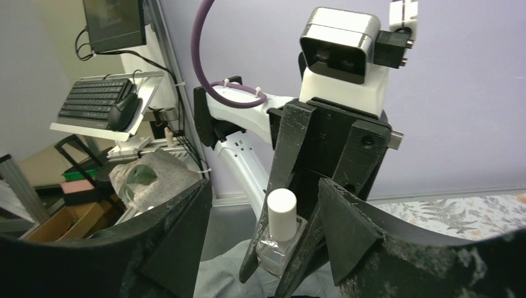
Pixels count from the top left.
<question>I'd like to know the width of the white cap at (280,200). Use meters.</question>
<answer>Approximately 0.014 m.</answer>
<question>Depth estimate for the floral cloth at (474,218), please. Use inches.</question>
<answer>Approximately 24.5 in.</answer>
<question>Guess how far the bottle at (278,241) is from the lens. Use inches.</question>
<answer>I'd estimate 6.3 in.</answer>
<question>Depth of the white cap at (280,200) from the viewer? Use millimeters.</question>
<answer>The white cap at (280,200) sits about 142 mm away.</answer>
